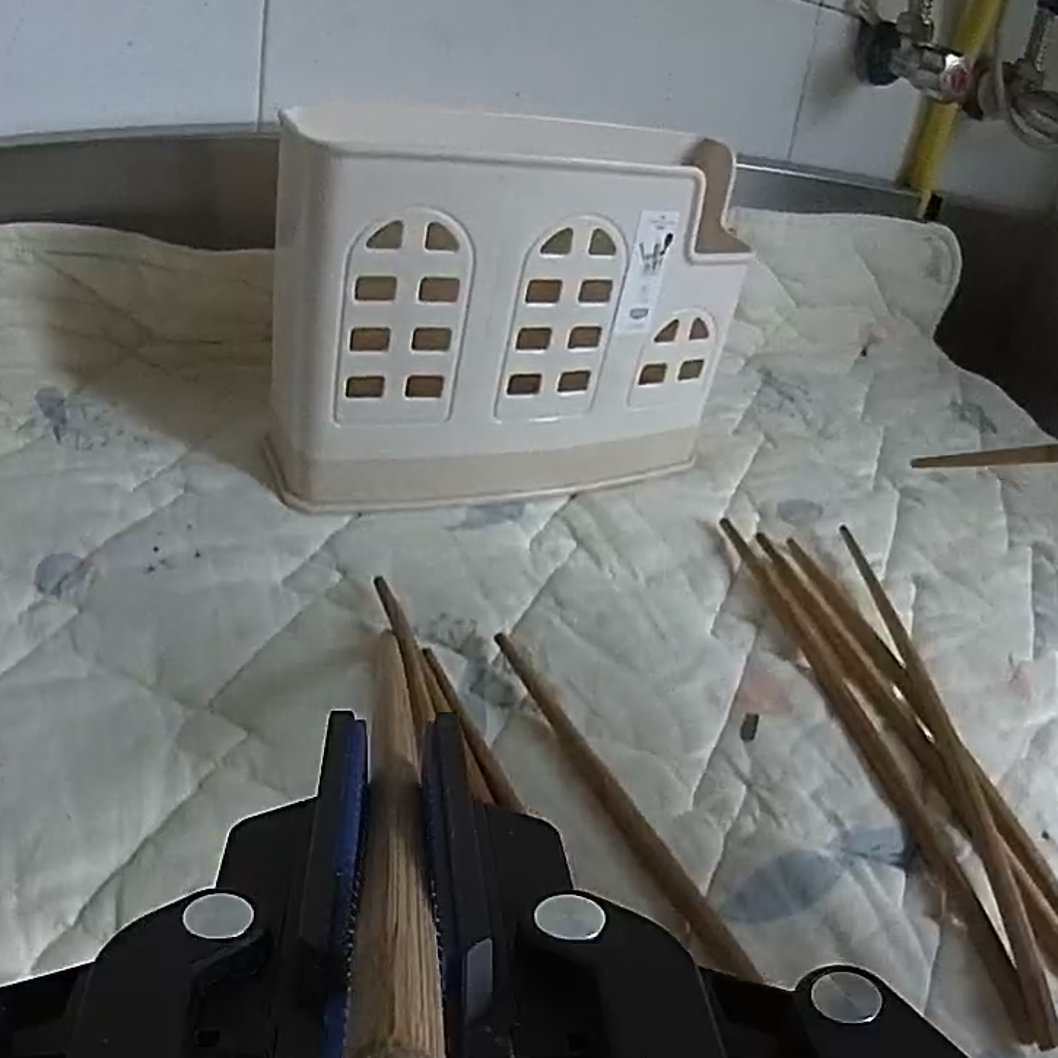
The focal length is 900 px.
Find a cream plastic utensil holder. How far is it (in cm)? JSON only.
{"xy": [507, 302], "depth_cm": 31.4}
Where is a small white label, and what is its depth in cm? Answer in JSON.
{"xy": [661, 229], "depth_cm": 31.5}
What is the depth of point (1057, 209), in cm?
59.2
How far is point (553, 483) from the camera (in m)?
0.37
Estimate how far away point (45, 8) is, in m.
0.35
